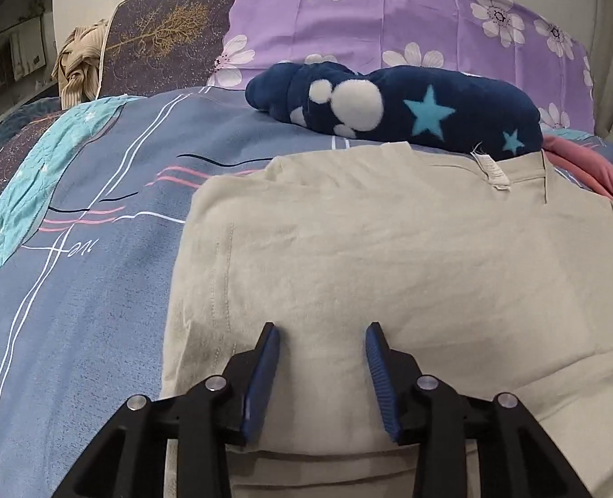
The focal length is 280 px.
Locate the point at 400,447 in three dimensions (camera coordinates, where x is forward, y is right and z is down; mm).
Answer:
(78, 34, 73)

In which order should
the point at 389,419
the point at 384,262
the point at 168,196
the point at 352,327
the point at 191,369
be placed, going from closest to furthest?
the point at 389,419 → the point at 191,369 → the point at 352,327 → the point at 384,262 → the point at 168,196

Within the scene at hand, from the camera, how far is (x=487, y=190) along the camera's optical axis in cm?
18.7

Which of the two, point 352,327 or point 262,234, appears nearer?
point 352,327

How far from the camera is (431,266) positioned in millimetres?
139

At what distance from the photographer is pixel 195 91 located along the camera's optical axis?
491mm

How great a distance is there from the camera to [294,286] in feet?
0.436

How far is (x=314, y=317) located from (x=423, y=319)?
5.1cm

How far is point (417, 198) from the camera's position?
17.8 centimetres

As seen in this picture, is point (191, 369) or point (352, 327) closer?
point (191, 369)

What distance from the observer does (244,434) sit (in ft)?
0.198

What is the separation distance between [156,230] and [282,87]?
236 millimetres

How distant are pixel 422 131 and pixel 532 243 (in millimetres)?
164

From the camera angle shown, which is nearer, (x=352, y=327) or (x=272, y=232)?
(x=352, y=327)

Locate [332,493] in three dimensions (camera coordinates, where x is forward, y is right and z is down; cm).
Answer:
(7.0, 0.8, 8.8)

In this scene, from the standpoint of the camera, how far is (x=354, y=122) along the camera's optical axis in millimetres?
284

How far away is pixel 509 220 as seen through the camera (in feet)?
0.531

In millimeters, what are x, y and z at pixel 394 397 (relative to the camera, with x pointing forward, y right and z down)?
(71, 26, 44)

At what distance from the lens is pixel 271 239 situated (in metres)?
0.153

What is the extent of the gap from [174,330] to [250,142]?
8.39 inches

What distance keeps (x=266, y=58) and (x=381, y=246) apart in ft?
2.506

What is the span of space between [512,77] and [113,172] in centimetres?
112.5

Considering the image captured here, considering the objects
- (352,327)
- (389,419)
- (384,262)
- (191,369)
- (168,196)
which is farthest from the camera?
(168,196)
